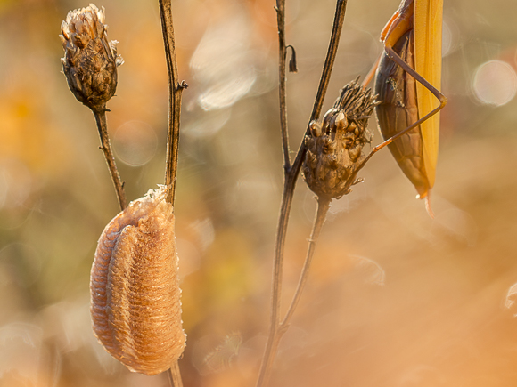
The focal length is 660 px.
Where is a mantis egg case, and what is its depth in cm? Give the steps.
Position in the image: (139, 286)
Edges: (137, 199), (139, 370)
Size in the image = √((139 - 137)² + (370 - 199)²) = 171 px
Real size ≈ 3.0 cm
Distance = focal length × real size / size in the image = 660 × 3.0 / 171 = 11.6 cm
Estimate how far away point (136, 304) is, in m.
0.12
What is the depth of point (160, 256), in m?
0.11
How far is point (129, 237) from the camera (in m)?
0.11
